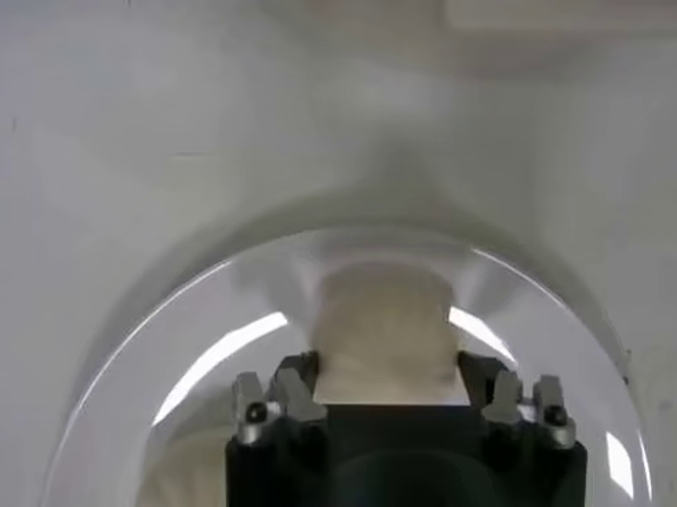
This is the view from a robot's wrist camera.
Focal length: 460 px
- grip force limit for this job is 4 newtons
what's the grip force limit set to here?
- the grip force limit is 4 newtons.
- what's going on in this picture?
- a dark gripper is over a shiny plate on a pale surface, with a soft-looking beige item between its fingers and another beige item at the lower left.
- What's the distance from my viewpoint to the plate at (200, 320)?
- 23.3 centimetres.
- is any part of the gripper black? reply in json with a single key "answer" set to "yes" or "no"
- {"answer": "yes"}
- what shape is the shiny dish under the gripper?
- round, like a circle
